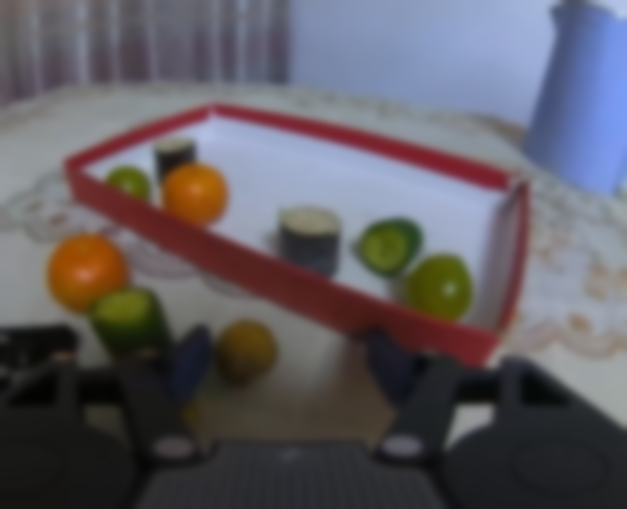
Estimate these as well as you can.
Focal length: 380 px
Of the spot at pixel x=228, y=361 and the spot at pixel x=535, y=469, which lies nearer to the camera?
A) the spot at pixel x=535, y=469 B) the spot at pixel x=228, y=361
A)

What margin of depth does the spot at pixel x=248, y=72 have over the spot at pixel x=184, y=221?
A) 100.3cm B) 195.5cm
A)

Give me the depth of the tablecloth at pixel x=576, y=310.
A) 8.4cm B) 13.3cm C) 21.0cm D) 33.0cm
C)

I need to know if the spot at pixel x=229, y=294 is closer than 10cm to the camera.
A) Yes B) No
B)

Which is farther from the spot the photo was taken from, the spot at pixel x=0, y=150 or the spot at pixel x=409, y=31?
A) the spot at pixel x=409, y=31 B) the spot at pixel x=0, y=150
A)

